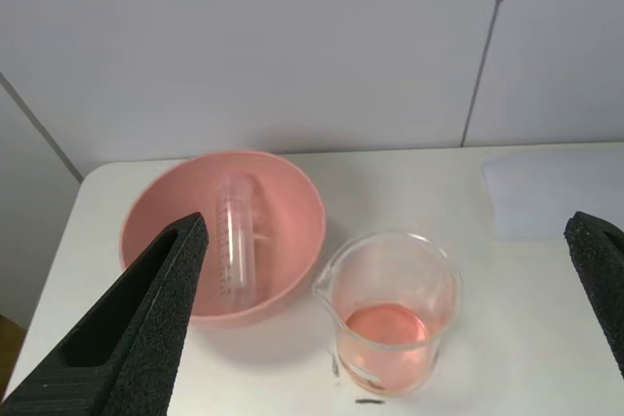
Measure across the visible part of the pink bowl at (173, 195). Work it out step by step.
True span ≈ 14.0 cm
Edges: (155, 180), (302, 279)
Span in the image = sqrt((302 - 155)^2 + (279 - 180)^2) = 177 px
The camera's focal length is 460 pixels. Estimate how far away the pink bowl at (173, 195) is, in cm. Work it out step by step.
Distance from the camera = focal length * true span / span in the image = 460 * 14.0 / 177 = 36.4 cm
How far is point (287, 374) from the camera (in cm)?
35.3
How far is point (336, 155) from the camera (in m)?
0.468
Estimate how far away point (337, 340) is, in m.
0.362
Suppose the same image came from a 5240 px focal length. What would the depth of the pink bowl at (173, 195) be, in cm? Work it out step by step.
Distance from the camera = focal length * true span / span in the image = 5240 * 14.0 / 177 = 414.5 cm
